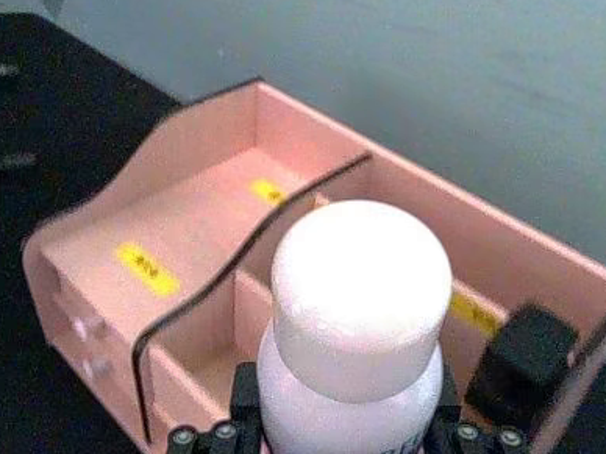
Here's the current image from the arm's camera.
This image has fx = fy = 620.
Tell me which of pixel column 428, row 383 and pixel column 527, row 195 is more distant from the lens. Reply in plain English.
Answer:
My answer is pixel column 527, row 195.
Tell me which of pixel column 419, row 77 and pixel column 114, row 186 is more distant from the lens. Reply in plain English.
Answer:
My answer is pixel column 419, row 77.
Tell me which of pixel column 558, row 272 and pixel column 584, row 177 is more distant from the lens. Reply in plain English.
Answer:
My answer is pixel column 584, row 177.
I'd like the distance from the camera to pixel column 158, row 217. Give it in mm. Reply in plain English.
Answer:
Approximately 394 millimeters.
